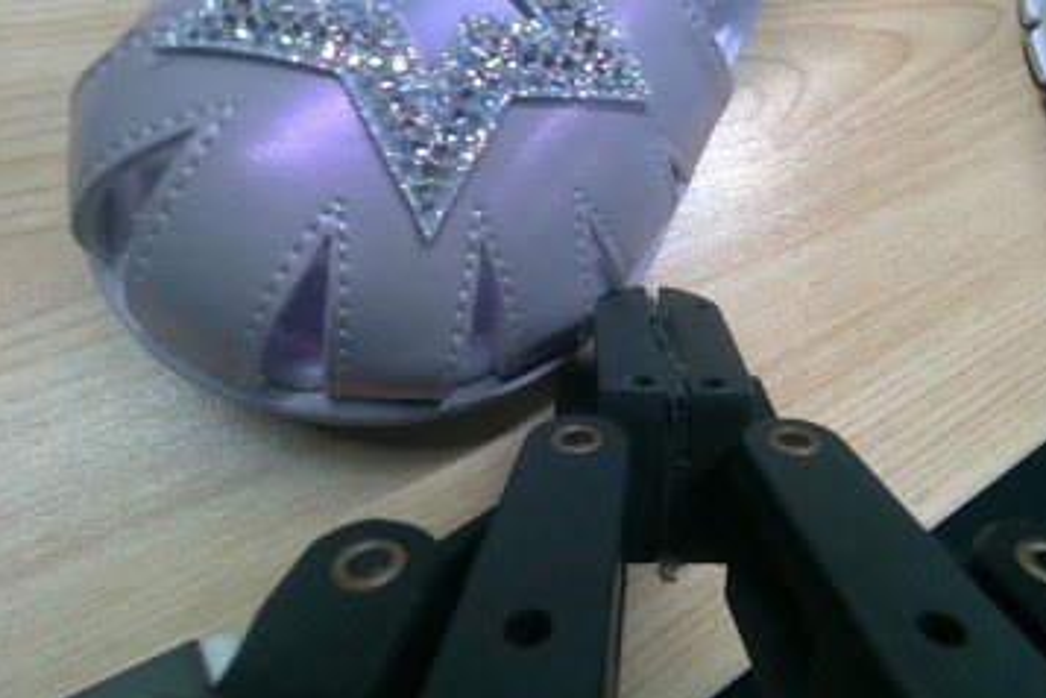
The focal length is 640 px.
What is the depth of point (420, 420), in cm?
9.3
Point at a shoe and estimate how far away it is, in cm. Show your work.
Location: (379, 177)
Endpoints: (71, 212), (672, 212)
Apparent size = 672 - 71 = 601 px
Real size ≈ 7.1 cm
Depth = focal length · real size / apparent size = 640 · 7.1 / 601 = 7.6 cm
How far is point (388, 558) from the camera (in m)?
0.06
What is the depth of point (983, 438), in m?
0.14
